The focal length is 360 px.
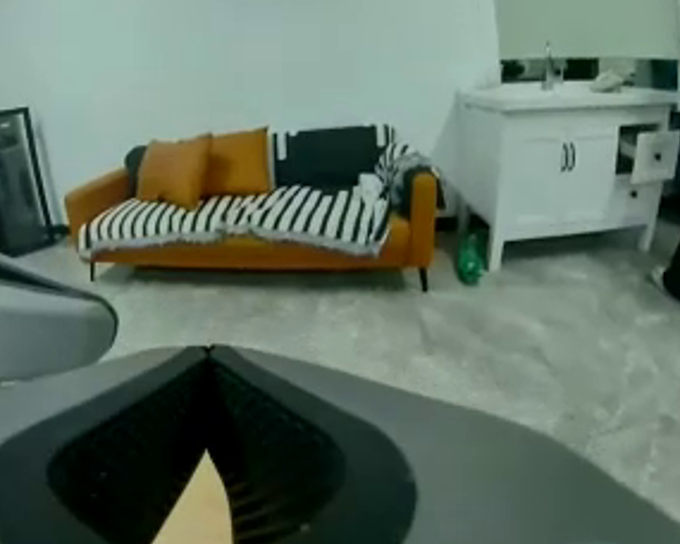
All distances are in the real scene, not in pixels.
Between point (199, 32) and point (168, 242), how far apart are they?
3.846 ft

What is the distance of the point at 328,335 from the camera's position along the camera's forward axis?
55.51 inches

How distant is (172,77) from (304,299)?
139.4 centimetres

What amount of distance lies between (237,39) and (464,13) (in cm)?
119.5

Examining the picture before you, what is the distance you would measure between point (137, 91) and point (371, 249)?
62.11 inches

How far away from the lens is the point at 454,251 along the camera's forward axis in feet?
6.410

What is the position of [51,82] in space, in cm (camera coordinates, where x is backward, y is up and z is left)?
(-157.5, 116.3, 179.4)

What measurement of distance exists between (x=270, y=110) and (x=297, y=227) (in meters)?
0.790

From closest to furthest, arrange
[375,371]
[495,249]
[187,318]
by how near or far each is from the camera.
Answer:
1. [375,371]
2. [187,318]
3. [495,249]

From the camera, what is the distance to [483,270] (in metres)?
1.761

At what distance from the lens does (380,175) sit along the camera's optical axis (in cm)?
177.7

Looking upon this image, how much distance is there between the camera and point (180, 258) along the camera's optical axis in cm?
147.8

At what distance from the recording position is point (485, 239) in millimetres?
1921

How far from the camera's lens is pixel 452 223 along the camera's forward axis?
2.189 meters

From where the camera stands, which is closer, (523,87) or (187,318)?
(187,318)

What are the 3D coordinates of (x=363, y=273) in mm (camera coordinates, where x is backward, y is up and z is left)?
(-1796, -7, -112)

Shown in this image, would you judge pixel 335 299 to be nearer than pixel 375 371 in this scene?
No

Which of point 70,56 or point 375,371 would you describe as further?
point 70,56

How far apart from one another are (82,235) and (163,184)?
18.88 inches

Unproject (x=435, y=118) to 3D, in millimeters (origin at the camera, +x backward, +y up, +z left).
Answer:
(-1847, 763, -533)

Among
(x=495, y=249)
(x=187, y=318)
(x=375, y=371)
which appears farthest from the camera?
(x=495, y=249)

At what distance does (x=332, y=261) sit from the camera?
1.489 m

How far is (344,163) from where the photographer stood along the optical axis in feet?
6.004
